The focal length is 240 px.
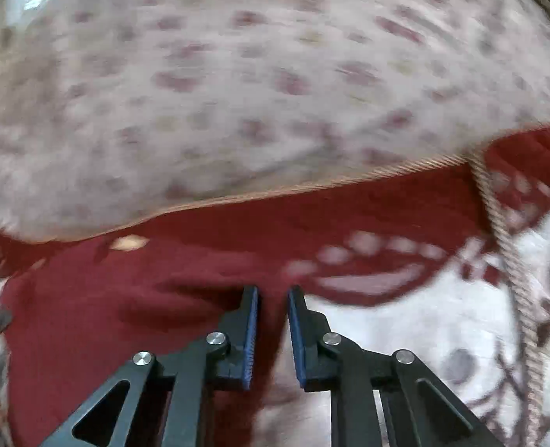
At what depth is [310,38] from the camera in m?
0.190

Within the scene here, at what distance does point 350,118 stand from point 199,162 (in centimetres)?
16.0

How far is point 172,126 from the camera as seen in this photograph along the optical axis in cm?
22.8

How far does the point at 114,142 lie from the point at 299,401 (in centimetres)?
32.4

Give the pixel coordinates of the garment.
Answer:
(118,312)

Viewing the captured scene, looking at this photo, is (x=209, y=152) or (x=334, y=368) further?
(x=209, y=152)

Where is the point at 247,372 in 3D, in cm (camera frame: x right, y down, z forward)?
(-0.8, 4.4, 6.0)

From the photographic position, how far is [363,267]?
0.169 m

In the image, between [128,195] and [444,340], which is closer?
[444,340]

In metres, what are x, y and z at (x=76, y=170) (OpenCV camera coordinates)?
(-0.292, -0.080, 0.259)

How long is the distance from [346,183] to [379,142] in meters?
0.055

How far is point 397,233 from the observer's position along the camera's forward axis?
18.3 cm

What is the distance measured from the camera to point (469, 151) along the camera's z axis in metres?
0.194

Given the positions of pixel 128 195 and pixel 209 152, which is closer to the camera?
pixel 209 152

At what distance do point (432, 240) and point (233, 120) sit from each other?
214mm

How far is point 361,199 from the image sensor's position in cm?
22.0

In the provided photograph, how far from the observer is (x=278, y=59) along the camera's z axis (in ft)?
0.651

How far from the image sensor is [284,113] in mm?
213
